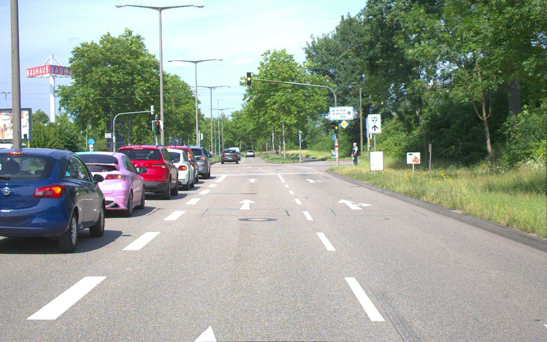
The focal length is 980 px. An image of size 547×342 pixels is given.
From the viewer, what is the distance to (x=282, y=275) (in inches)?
462

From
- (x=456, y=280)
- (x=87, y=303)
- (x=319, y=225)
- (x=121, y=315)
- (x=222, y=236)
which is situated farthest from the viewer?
(x=319, y=225)

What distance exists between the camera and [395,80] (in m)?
46.1

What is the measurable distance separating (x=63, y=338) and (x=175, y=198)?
2082 cm

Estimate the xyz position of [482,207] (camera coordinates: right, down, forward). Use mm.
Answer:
(4359, 812, 20154)

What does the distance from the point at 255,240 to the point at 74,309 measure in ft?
23.6

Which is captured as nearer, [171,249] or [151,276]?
[151,276]

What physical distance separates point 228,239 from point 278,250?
1724mm

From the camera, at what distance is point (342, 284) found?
35.8 feet

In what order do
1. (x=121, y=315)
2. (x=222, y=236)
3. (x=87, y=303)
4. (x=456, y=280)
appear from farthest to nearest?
(x=222, y=236) → (x=456, y=280) → (x=87, y=303) → (x=121, y=315)

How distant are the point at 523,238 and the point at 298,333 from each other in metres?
8.66

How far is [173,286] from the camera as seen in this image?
10.7 meters

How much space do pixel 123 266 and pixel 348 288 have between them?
328 centimetres

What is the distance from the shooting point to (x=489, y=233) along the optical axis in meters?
17.4

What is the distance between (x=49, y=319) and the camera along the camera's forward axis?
8.60 meters

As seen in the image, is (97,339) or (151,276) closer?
(97,339)

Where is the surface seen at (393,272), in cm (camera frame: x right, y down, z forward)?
(150, 127, 1198)

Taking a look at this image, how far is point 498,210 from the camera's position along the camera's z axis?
18714 mm

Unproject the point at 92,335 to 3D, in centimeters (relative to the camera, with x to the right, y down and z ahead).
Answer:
(-148, 137, 805)

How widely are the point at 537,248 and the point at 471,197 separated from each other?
642 cm

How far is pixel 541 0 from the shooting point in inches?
797

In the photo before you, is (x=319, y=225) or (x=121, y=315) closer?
(x=121, y=315)

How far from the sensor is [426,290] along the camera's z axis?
10.7m
